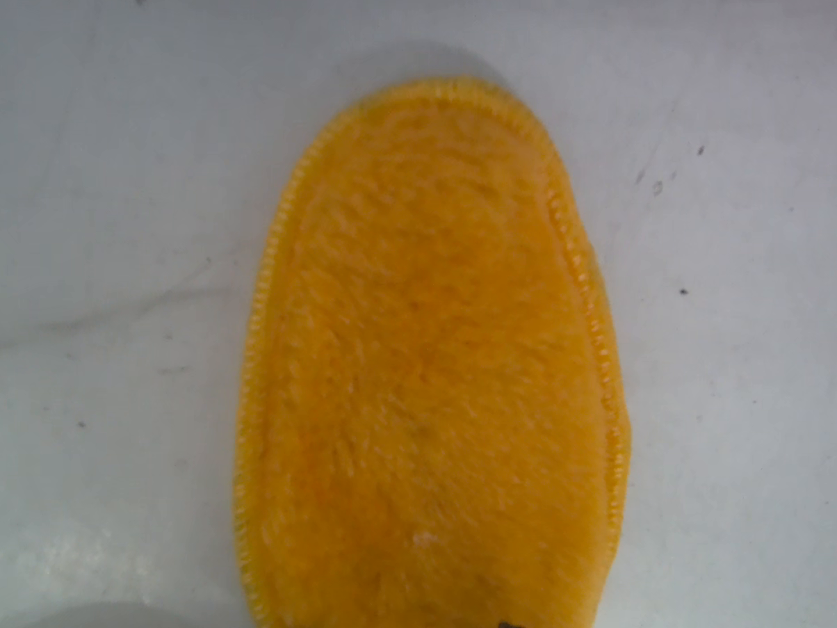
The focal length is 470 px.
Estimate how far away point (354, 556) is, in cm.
8.8
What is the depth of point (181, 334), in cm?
8.1
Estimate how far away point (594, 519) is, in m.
0.100
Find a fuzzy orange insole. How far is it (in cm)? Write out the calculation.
Position in the image: (432, 453)
Edges: (238, 439), (628, 439)
Size in pixels = 628 - 238 = 390 px
Real size: about 7.9 cm
Distance = focal length * real size / size in pixels = 470 * 7.9 / 390 = 9.5 cm
